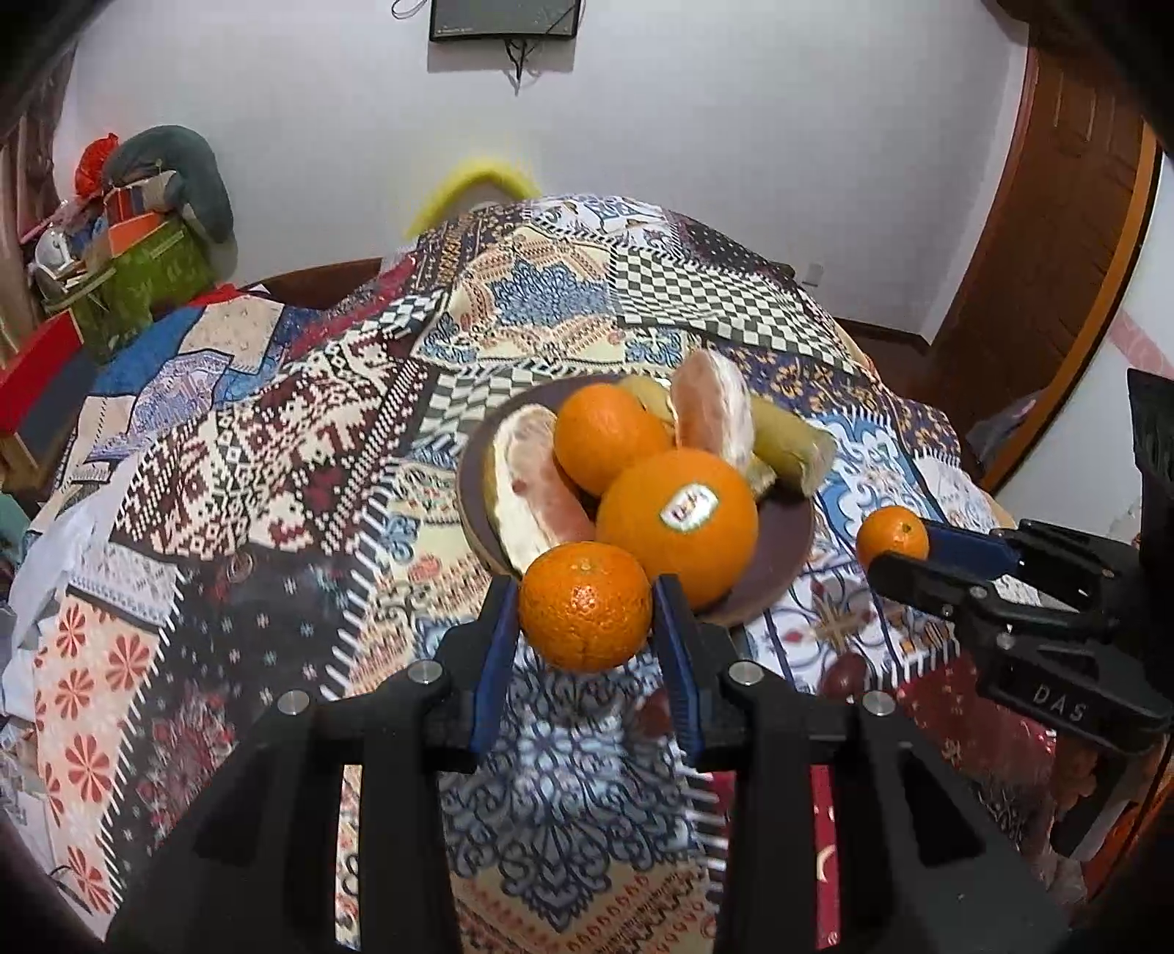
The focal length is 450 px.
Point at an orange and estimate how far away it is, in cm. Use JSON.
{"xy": [682, 511], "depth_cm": 15.6}
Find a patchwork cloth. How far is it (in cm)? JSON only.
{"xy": [295, 514], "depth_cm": 19.4}
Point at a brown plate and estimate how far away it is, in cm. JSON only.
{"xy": [784, 514], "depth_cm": 23.1}
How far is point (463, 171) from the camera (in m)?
1.092
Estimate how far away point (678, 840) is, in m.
0.118
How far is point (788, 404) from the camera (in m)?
0.329
